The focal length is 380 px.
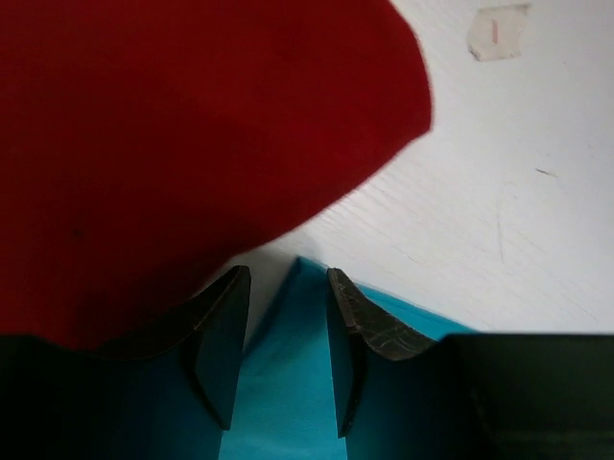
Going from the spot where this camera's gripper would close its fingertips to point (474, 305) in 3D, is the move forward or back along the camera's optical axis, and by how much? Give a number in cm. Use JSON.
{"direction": "forward", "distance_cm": 3.5}

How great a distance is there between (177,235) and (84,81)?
2.31 inches

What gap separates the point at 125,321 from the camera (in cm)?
14.2

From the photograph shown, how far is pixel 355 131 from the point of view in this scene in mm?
148

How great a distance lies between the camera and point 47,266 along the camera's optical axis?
131 millimetres

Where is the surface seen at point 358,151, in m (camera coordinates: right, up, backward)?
(0.023, 0.033, -0.150)

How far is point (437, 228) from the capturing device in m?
0.169

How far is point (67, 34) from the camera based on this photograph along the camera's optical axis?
117 mm

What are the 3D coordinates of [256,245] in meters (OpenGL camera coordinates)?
(-0.017, -0.005, -0.149)

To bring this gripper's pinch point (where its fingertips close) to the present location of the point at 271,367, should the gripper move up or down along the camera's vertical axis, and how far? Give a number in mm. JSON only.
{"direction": "down", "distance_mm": 40}

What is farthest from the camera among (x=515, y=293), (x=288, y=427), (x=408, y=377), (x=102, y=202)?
(x=515, y=293)

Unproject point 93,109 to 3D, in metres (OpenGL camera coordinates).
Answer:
(-0.068, 0.041, -0.124)

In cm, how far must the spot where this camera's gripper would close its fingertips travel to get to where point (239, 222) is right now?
2.8

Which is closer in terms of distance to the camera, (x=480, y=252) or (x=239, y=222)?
(x=239, y=222)

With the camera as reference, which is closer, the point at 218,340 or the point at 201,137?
the point at 218,340

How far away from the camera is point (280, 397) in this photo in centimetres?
16.2

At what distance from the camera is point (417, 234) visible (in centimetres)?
16.7

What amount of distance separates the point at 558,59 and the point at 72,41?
0.194 meters

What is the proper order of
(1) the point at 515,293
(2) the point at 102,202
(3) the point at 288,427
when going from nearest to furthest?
(2) the point at 102,202, (3) the point at 288,427, (1) the point at 515,293

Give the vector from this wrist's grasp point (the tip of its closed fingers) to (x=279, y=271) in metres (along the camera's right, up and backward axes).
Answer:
(-0.003, 0.001, -0.005)

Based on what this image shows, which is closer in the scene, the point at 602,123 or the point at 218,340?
the point at 218,340

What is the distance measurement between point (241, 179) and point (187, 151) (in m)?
0.021

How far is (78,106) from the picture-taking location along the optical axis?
122 millimetres

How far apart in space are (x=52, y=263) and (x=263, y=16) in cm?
11.3

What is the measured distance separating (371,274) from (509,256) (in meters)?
0.074

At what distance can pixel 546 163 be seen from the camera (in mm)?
177

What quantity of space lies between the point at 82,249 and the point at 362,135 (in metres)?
0.113
